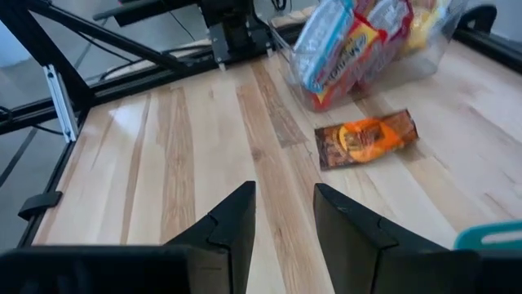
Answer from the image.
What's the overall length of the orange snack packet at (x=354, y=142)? around 11.9 centimetres
